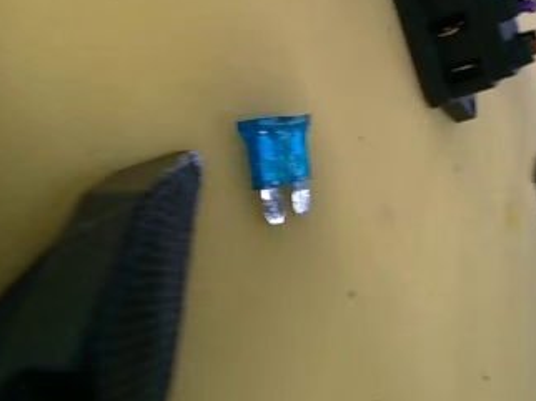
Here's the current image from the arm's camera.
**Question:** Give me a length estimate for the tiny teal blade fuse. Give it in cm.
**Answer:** 2.0 cm.

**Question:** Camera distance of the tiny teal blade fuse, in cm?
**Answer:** 11.7 cm.

